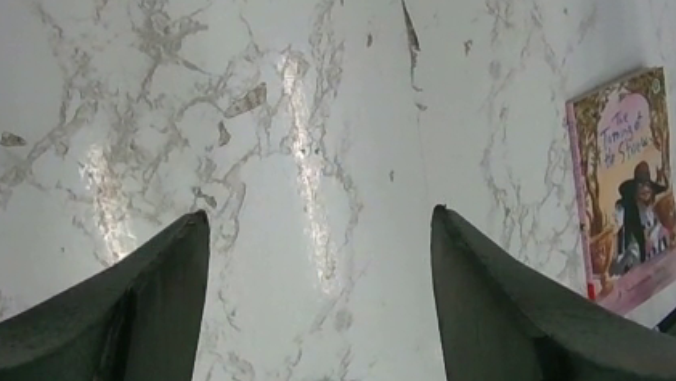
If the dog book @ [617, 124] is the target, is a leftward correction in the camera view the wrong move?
Yes.

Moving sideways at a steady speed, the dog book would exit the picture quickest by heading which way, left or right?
Right.

